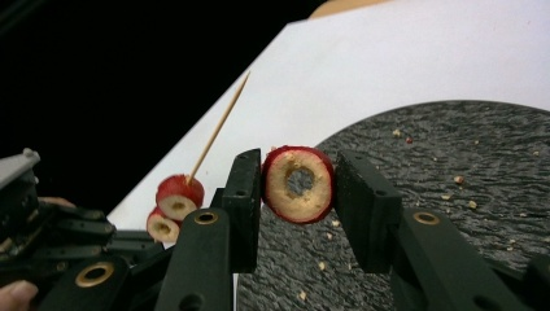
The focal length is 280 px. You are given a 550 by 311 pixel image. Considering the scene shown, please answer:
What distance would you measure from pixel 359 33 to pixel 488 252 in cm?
31.3

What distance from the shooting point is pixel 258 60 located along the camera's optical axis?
0.535 m

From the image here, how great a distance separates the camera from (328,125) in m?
0.279

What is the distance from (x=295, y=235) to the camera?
19.9 cm

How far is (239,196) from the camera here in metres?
0.073

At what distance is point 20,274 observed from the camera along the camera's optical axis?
20.0 cm

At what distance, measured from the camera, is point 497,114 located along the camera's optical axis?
0.526 feet

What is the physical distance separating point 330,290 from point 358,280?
0.058ft

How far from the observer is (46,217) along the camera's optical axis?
0.742 ft

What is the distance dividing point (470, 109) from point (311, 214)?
0.484 feet

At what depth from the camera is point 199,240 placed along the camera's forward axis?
61 millimetres

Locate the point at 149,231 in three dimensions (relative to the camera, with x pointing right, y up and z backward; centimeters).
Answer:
(-9.0, -5.5, -20.2)

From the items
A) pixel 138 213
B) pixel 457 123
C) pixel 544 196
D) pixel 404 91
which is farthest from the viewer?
pixel 138 213

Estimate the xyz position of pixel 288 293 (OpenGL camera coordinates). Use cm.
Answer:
(0.9, -8.6, -17.4)

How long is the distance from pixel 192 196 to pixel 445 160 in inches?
6.24

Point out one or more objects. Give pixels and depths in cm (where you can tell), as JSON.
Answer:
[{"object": "cored red fruit ring", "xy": [298, 185]}, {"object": "black plate", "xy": [455, 170], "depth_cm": 16.2}]

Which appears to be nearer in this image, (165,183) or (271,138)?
(165,183)

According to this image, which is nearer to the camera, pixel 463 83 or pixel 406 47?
pixel 463 83
